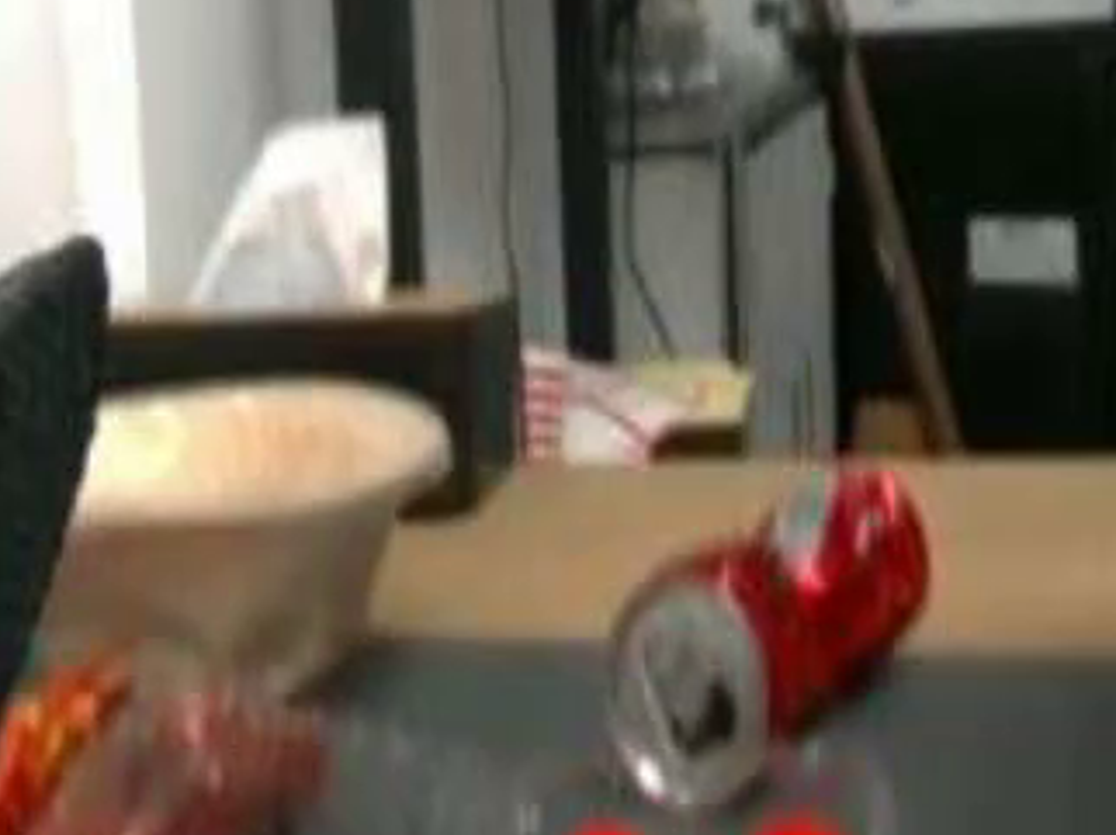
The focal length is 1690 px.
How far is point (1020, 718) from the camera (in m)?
0.548
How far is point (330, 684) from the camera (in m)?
0.608
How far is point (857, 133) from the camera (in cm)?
276.7
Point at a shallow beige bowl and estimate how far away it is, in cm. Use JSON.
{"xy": [233, 521], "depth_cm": 54.5}
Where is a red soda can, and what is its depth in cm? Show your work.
Location: (767, 625)
Opposite edges: (694, 552), (834, 701)
Span in pixels = √((834 - 694)² + (701 - 552)²) = 204 px
Real span ≈ 6.7 cm
Distance = focal length × real span / span in pixels = 1690 × 6.7 / 204 = 55.5 cm
